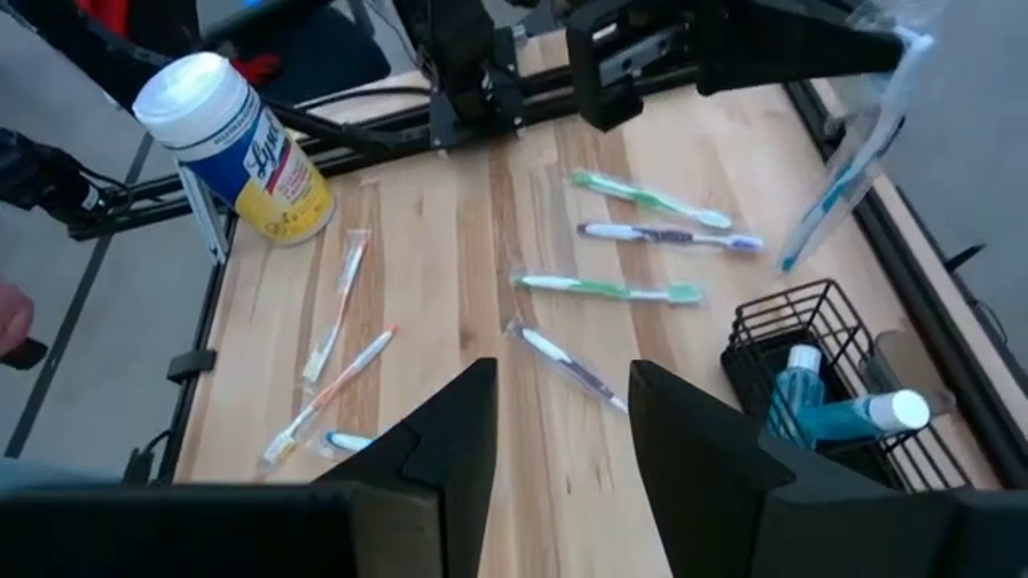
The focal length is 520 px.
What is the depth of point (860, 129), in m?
0.23
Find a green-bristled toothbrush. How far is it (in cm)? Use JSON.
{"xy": [683, 294], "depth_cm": 50.0}
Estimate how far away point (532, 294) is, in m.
0.55
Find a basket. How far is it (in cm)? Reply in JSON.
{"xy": [811, 321], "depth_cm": 43.2}
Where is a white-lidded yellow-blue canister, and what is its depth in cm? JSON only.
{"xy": [201, 111], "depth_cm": 50.9}
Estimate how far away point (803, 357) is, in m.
0.42
